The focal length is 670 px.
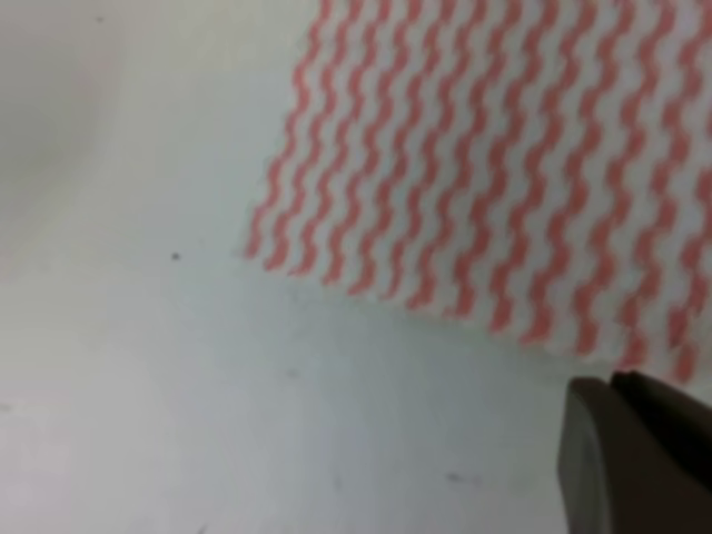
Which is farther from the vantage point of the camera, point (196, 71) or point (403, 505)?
point (196, 71)

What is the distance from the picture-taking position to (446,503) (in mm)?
238

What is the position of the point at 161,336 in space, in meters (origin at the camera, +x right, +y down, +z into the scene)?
(-0.085, 0.023, 0.316)

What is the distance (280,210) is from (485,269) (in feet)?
0.322

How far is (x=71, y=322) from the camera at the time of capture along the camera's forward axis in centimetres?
34.7

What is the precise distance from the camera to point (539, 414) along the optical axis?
0.749ft

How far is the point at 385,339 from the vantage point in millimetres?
260

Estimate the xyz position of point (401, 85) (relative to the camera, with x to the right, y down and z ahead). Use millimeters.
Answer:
(23, -83, 278)

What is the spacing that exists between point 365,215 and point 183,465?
0.442ft

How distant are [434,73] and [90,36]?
0.216 metres

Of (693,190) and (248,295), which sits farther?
(248,295)

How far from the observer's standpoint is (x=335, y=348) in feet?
0.886

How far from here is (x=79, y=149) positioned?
36.9 cm

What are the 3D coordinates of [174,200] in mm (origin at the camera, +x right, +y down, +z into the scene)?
(-82, -42, 329)

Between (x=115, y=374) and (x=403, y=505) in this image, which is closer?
(x=403, y=505)

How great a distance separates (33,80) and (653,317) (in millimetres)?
357

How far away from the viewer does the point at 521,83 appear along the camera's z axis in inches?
9.92

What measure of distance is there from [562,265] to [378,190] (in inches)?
3.13

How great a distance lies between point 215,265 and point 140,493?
0.352 ft

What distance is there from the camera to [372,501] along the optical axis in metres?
0.251

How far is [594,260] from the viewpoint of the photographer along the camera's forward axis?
8.96 inches
